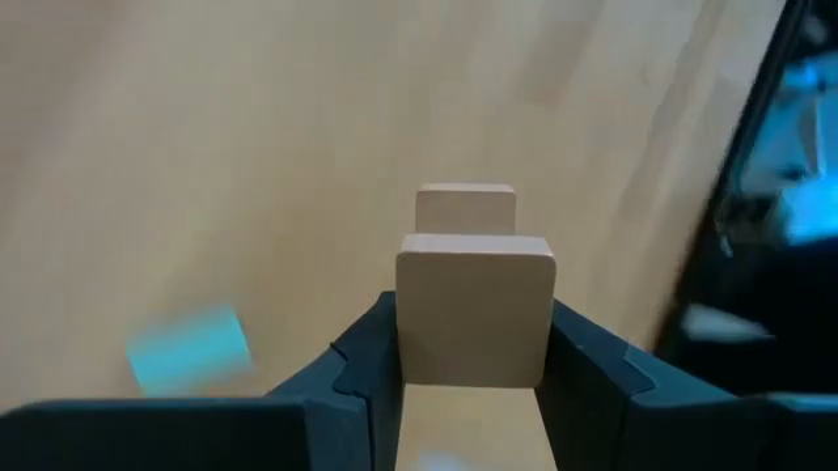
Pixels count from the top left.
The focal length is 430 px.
| the teal block located at (190,352) aperture needed | 0.05 metres. |
| the pale wood block located at (473,308) depth value | 0.09 metres. |
| Euclidean distance the teal block located at (190,352) to the pale wood block located at (473,308) | 0.24 metres. |
